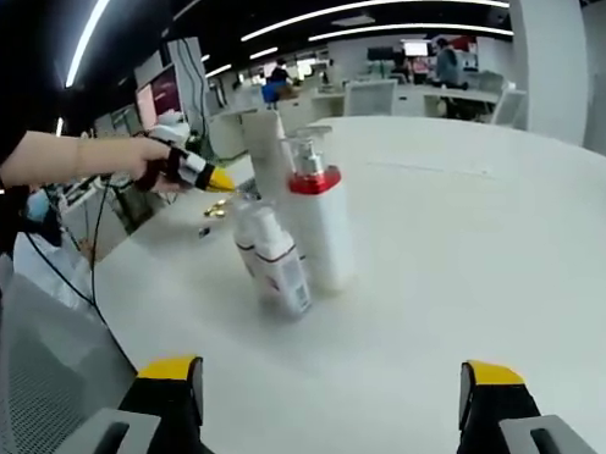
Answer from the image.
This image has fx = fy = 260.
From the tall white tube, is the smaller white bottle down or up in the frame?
down
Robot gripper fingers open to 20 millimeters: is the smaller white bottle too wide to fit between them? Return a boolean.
True
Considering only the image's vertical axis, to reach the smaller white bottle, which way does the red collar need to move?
down
